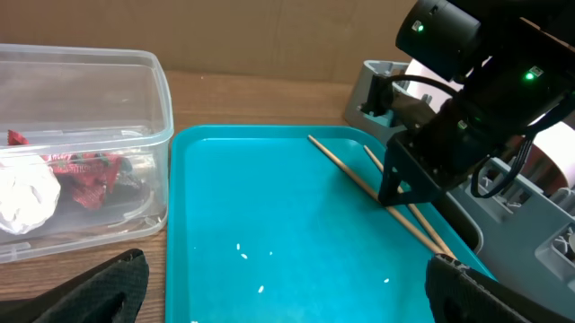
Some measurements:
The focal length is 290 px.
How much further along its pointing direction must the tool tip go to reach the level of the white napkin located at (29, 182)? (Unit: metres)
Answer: 0.123
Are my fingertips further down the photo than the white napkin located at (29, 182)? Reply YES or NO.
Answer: YES
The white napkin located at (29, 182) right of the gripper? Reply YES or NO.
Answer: NO
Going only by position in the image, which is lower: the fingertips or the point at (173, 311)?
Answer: the point at (173, 311)
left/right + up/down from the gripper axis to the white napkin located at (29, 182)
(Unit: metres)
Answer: 0.200 left and 0.040 down
